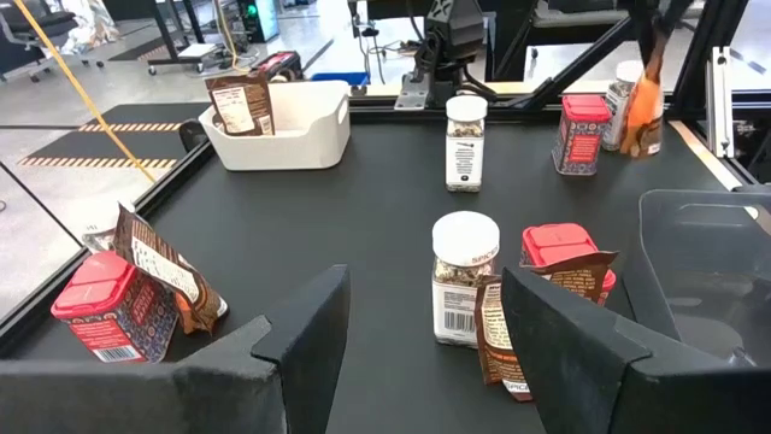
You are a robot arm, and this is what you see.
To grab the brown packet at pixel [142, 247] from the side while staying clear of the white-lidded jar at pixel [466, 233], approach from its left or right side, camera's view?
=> left
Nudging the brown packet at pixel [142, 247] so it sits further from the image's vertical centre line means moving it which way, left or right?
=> left
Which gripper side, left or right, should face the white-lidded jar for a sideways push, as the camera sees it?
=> right
